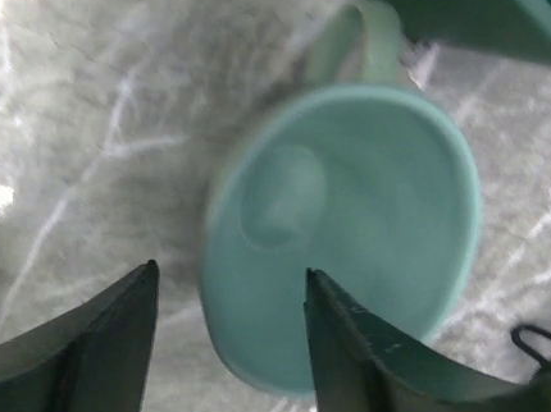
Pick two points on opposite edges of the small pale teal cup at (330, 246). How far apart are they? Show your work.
Physical size: about 9.0 cm
Endpoints: (235, 374), (435, 106)
Apparent size = sqrt((435 - 235)^2 + (374 - 106)^2) = 334 px
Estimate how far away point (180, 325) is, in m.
0.202
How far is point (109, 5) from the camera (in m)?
0.155
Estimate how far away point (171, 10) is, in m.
0.160
